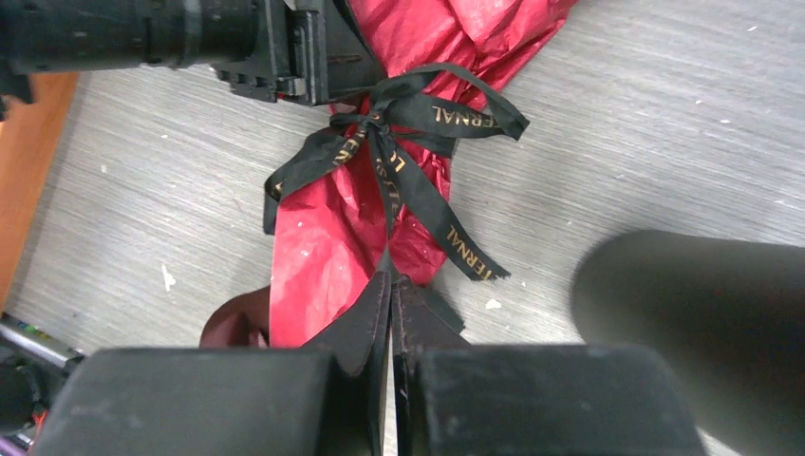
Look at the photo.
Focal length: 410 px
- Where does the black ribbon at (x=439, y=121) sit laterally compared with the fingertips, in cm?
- 3.2 centimeters right, approximately.
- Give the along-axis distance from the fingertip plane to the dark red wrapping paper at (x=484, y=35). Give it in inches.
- 7.6 inches.
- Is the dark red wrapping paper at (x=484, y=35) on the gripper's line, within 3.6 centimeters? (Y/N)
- N
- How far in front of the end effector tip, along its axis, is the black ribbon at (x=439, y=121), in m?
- 0.148 meters from the fingertips.
